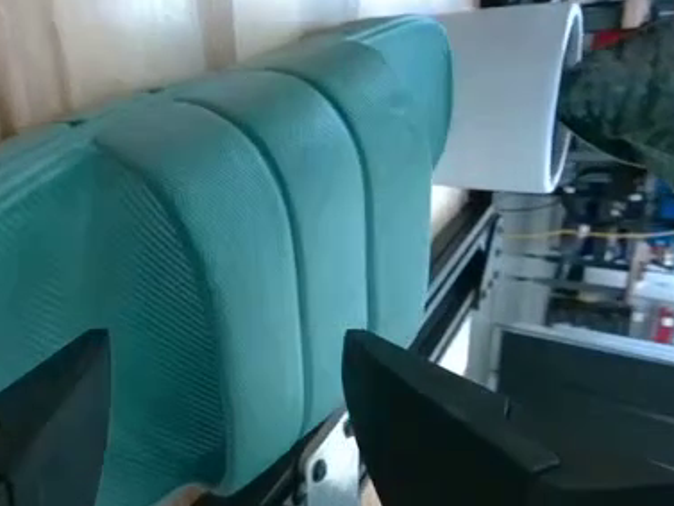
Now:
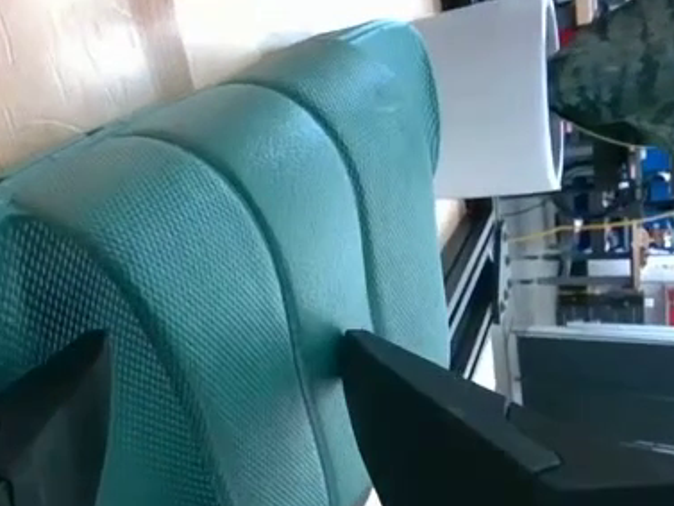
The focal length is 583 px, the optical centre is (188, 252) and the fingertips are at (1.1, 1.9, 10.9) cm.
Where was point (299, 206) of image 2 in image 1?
[317, 190]
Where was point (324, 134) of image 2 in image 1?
[343, 128]
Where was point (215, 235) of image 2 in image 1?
[250, 197]
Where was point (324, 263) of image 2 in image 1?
[332, 239]
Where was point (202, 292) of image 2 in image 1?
[234, 239]
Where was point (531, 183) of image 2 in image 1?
[529, 183]
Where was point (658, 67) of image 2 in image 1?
[660, 93]
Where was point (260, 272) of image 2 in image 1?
[279, 233]
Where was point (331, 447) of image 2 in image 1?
[314, 375]
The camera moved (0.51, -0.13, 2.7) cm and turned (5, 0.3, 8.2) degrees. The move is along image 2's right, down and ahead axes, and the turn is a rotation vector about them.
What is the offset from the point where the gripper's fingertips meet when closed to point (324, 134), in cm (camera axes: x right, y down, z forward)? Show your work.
In image 1: (343, 128)
Lens distortion: small, but the shift is too small to rely on once the turn is undone
Estimated depth ≈ 11.8 cm
Right of the camera = (x - centre x) · depth / focal length = (324 - 188) · 11.8 / 583 = 2.8 cm
Down from the camera = (y - centre y) · depth / focal length = (134 - 252) · 11.8 / 583 = -2.4 cm
Offset = (right, down, depth) - fingertips = (2.8, -2.4, 11.8) - (1.1, 1.9, 10.9) = (1.7, -4.3, 0.9) cm
Would the fingertips close on that exact spot? no
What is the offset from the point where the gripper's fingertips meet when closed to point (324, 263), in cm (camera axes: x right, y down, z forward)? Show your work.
In image 1: (332, 239)
Lens distortion: small
Corrected for the turn = (332, 239) rotated by (-5, -0.3, -8.2) degrees = (329, 270)
Disparity in y = 270 - 263 = 7 px, too small to triangulate
Estimated depth ≈ 11.5 cm
Right of the camera = (x - centre x) · depth / focal length = (324 - 188) · 11.5 / 583 = 2.7 cm
Down from the camera = (y - centre y) · depth / focal length = (263 - 252) · 11.5 / 583 = 0.2 cm
Offset = (right, down, depth) - fingertips = (2.7, 0.2, 11.5) - (1.1, 1.9, 10.9) = (1.6, -1.7, 0.6) cm
Would the fingertips close on that exact spot? maybe
